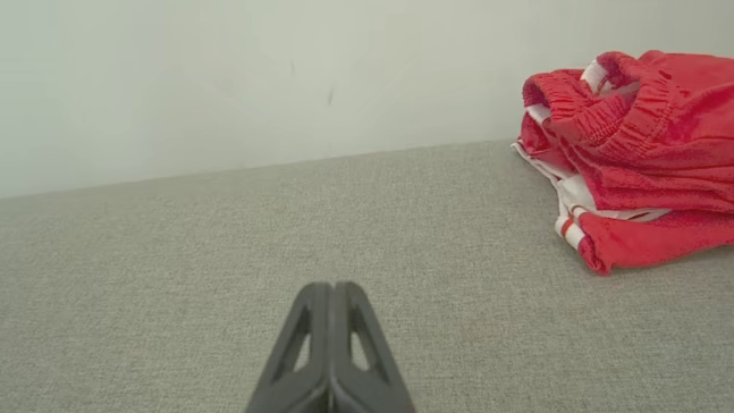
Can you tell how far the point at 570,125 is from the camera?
11.9 in
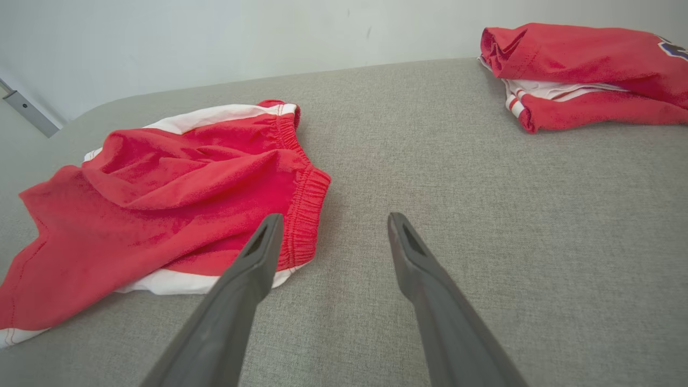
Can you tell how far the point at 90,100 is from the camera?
29.4 in
